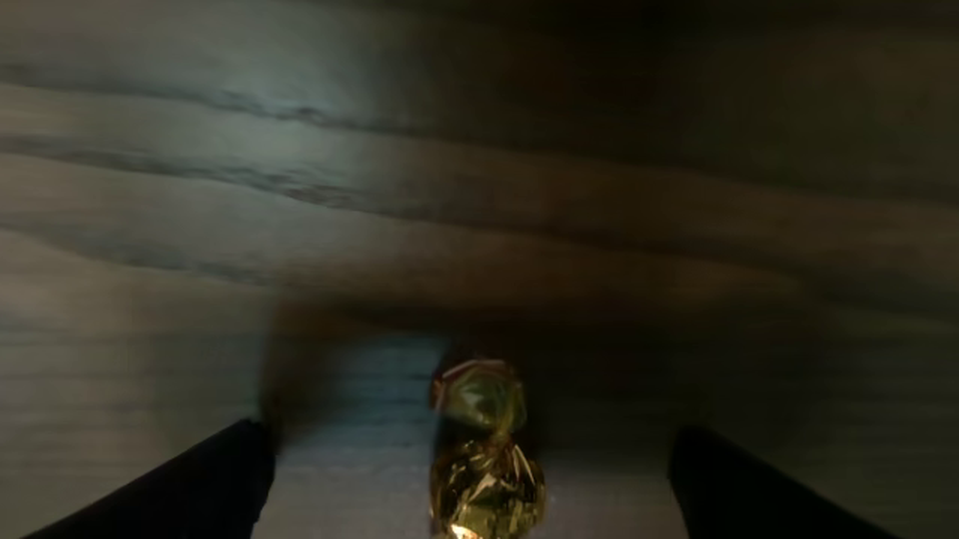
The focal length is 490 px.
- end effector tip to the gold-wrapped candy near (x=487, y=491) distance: 0.5 in
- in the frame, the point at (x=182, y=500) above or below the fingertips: below
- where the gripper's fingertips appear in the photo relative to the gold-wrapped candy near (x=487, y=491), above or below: above
